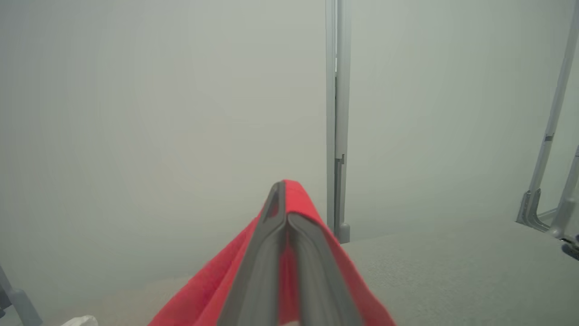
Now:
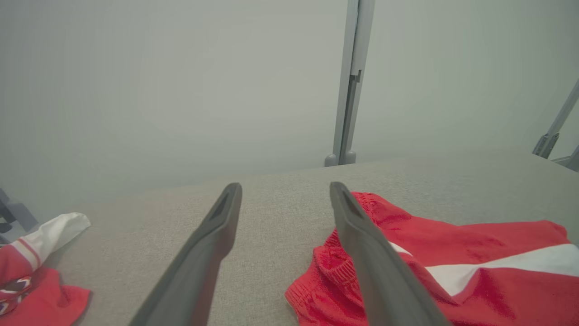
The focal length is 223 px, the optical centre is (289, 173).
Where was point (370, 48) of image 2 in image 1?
[349, 136]
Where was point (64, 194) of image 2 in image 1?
[65, 281]
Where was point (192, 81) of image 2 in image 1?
[196, 174]
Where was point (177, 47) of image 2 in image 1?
[185, 148]
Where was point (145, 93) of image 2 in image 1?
[154, 186]
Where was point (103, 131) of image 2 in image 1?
[112, 220]
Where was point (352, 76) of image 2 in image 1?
[337, 159]
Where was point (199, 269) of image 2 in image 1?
on the gripper
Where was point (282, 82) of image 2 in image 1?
[276, 169]
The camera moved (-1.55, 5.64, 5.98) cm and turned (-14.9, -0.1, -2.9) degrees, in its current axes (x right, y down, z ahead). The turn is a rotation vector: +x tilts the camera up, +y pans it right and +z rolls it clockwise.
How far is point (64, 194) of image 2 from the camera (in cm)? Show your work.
Match in image 1: (65, 281)
Lens distortion: too large to triangulate
Depth by eye: about 61.1 cm
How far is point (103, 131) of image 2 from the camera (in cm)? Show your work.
Match in image 1: (112, 220)
Lens distortion: too large to triangulate
Depth by eye: about 55.4 cm
